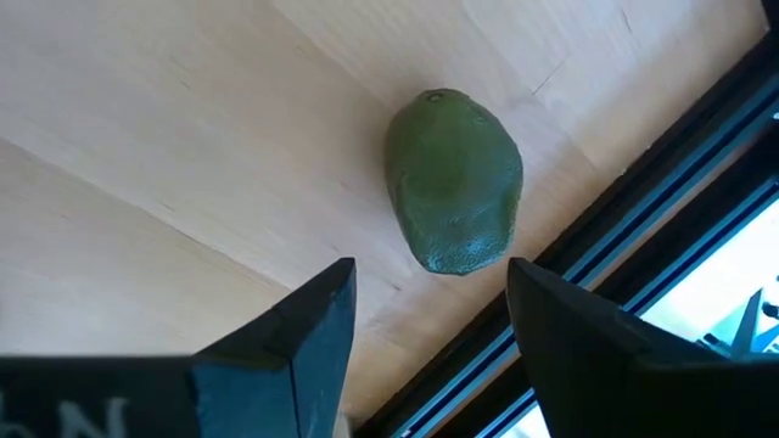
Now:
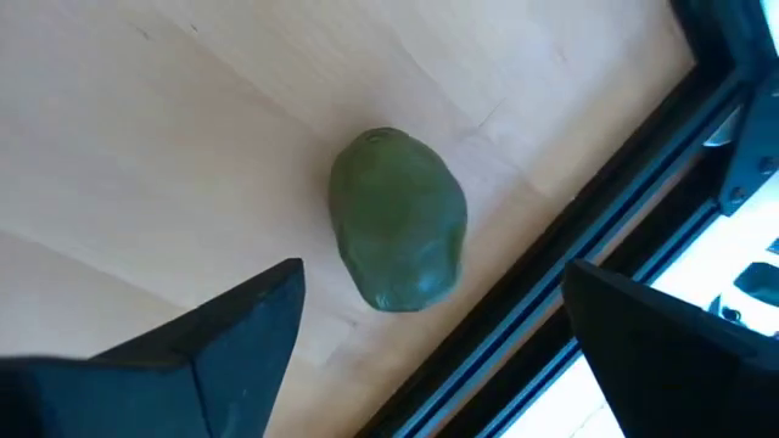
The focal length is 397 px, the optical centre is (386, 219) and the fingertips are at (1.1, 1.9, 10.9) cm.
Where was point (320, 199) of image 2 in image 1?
[374, 162]
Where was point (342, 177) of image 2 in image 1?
[400, 137]
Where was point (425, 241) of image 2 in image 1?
[479, 203]
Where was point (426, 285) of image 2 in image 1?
[476, 248]
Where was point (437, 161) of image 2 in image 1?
[495, 123]
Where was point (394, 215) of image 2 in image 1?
[451, 177]
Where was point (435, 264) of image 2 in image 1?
[487, 228]
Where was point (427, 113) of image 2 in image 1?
[484, 77]
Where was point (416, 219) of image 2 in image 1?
[472, 181]
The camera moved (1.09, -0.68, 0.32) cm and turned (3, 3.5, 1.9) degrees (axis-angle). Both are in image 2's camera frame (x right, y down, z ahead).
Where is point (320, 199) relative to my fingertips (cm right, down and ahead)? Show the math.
Match in image 1: (374, 162)
Lens distortion: small
With the camera's turn undone = (374, 162) rotated by (-3, -3.5, -1.9) degrees = (348, 184)
Disparity in x = 348 − 320 = 28 px
Pixels from centre = 348 − 386 = -38 px
Depth = (focal length × move right − pixels from centre × move ahead) / disparity = (397 × 1.09 − (-38) × 0.32) / 28 = (432.73 − (-12.16)) / 28 = 444.89 / 28 = 15.9 cm
Right of the camera = (x − centre x) × depth / focal length = (320 − 386) × 15.9 / 397 = -2.6 cm
Down from the camera = (y − centre y) × depth / focal length = (199 − 219) × 15.9 / 397 = -0.8 cm
Offset = (right, down, depth) − fingertips = (-2.6, -0.8, 15.9) − (1.1, 1.9, 10.9) = (-3.7, -2.7, 5.0) cm
If I closed now, would that point be between the fingertips? no
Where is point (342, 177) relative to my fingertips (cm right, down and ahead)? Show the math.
Match in image 1: (400, 137)
Lens distortion: small
With the camera's turn undone = (400, 137) rotated by (-3, -3.5, -1.9) degrees = (373, 158)
Disparity in x = 373 − 342 = 31 px
Pixels from centre = 373 − 386 = -13 px
Depth = (focal length × move right − pixels from centre × move ahead) / disparity = (397 × 1.09 − (-13) × 0.32) / 31 = (432.73 − (-4.16)) / 31 = 436.89 / 31 = 14.1 cm
Right of the camera = (x − centre x) × depth / focal length = (342 − 386) × 14.1 / 397 = -1.6 cm
Down from the camera = (y − centre y) × depth / focal length = (177 − 219) × 14.1 / 397 = -1.5 cm
Offset = (right, down, depth) − fingertips = (-1.6, -1.5, 14.1) − (1.1, 1.9, 10.9) = (-2.7, -3.4, 3.2) cm
If I closed now, would that point be between the fingertips? no
